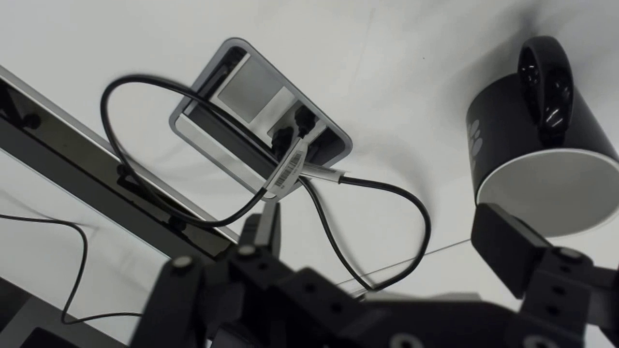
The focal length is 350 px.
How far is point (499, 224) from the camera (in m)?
0.141
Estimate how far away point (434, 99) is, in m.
0.308
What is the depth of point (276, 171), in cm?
33.9
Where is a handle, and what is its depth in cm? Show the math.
Position in the image: (544, 71)
Endpoints: (522, 91), (572, 80)
Span in pixels = √((572 − 522)² + (91 − 80)²) = 51 px
Actual span ≈ 3.3 cm
Depth = focal length × actual span ÷ span in pixels = 350 × 3.3 ÷ 51 = 22.6 cm
